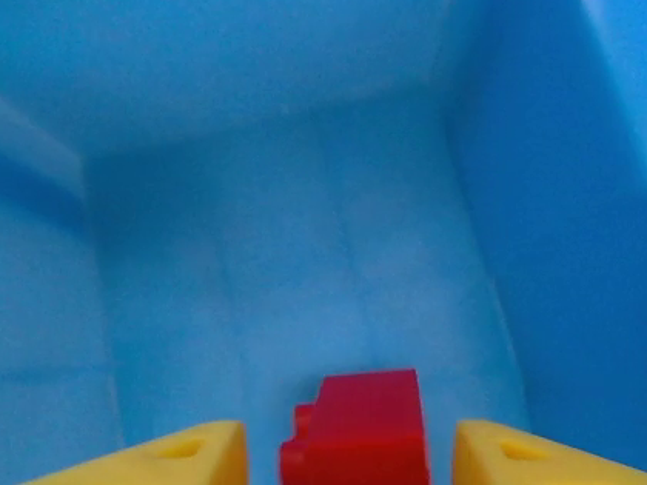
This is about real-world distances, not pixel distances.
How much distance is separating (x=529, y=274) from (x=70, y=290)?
0.433ft

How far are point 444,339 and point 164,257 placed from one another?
0.316 ft

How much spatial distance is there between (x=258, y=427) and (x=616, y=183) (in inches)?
5.24

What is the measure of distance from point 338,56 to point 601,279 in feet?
0.33

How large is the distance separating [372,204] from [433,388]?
6.3cm

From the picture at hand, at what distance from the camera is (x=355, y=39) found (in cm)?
17.0

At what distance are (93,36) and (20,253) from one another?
5.9cm

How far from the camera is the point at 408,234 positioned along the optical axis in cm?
20.1

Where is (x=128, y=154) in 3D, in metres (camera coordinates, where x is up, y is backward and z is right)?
(0.030, -0.209, -0.067)

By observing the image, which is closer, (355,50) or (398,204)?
(355,50)

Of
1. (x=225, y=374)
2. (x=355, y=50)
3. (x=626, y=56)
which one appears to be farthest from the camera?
(x=225, y=374)

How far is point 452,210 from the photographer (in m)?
0.20

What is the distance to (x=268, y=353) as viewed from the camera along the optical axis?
19.7cm

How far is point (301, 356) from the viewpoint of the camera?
196mm

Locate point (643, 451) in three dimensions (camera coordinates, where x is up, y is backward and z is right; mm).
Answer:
(-42, -119, 64)

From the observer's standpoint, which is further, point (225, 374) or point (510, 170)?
point (225, 374)

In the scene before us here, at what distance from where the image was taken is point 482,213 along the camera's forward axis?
0.19 metres

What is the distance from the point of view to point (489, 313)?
195 mm

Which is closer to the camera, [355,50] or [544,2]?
[544,2]

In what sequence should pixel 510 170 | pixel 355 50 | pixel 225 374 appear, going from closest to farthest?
pixel 510 170 → pixel 355 50 → pixel 225 374

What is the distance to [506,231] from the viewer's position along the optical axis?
17.2cm

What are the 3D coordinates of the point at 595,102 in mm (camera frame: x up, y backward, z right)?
(25, -104, 48)

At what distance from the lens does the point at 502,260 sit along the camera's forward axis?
7.09 inches
